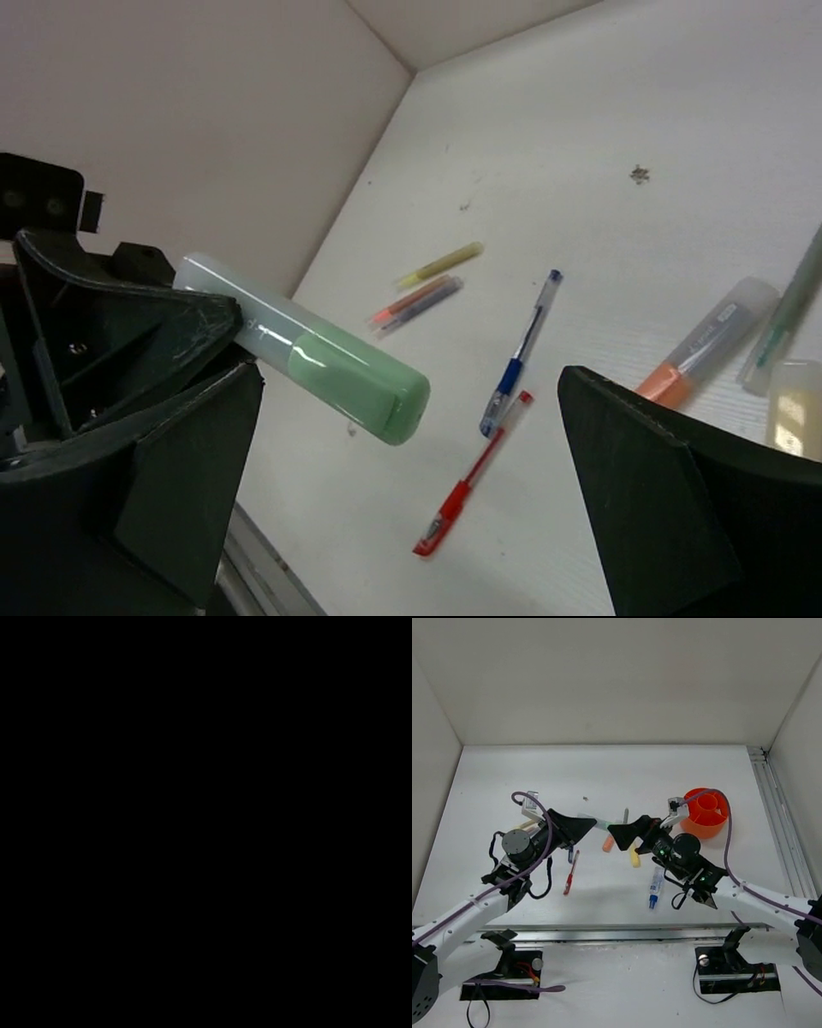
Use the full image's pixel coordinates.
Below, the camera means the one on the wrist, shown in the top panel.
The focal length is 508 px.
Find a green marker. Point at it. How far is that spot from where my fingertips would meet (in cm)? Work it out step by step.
Where the fingertips would meet: at (406, 377), depth ≈ 14.9 cm
Green marker: at (347, 371), depth ≈ 14.4 cm
Ahead = object depth - fingertip depth = 14.4 - 14.9 = -0.5 cm
Right of the fingertips ≈ -1.7 cm
Down from the fingertips ≈ -0.2 cm
Total distance = √(ahead² + right² + down²) = √((-0.5)² + (-1.7)² + (-0.2)²) = 1.8 cm
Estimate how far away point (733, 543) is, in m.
0.068
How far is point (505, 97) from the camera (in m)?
0.621
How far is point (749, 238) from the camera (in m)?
0.327
